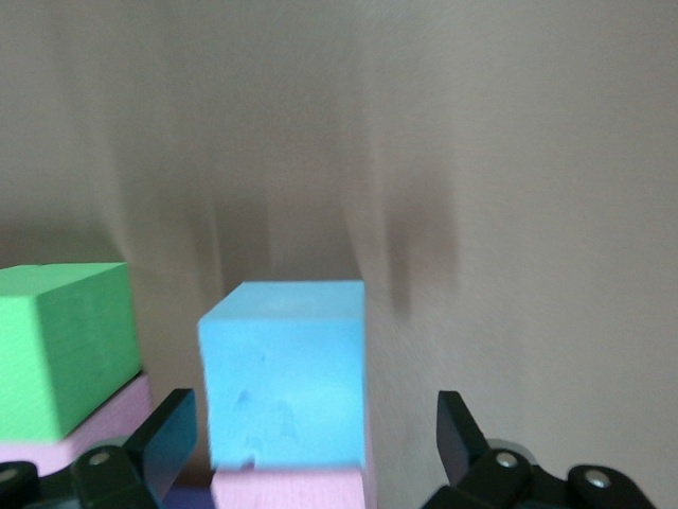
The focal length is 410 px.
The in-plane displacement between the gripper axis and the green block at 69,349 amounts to 103 millimeters to the left and 24 millimeters up.
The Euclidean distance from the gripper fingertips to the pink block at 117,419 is 102 millimeters.
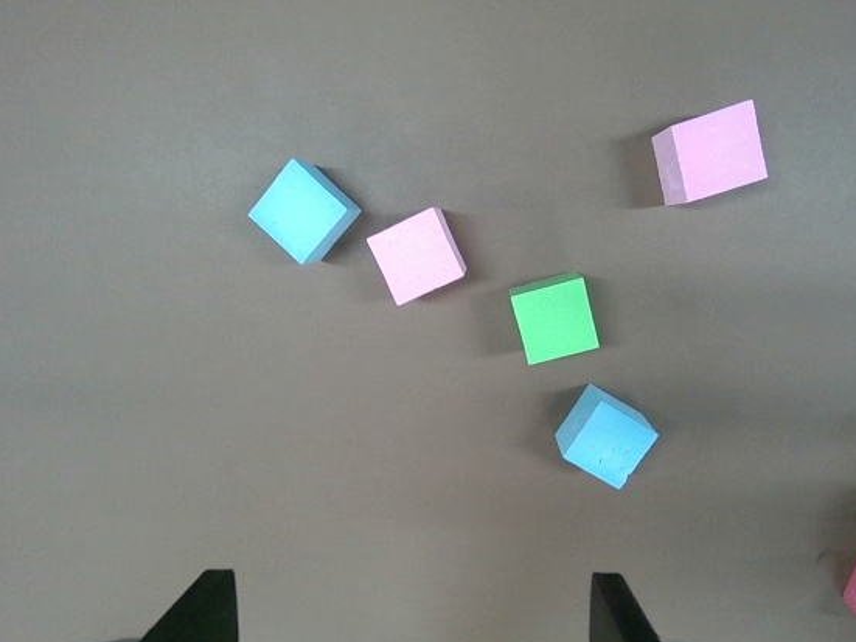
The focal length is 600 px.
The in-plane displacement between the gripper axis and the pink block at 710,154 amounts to 209 millimeters to the right and 208 millimeters up.
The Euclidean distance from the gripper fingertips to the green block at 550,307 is 362 millimeters.
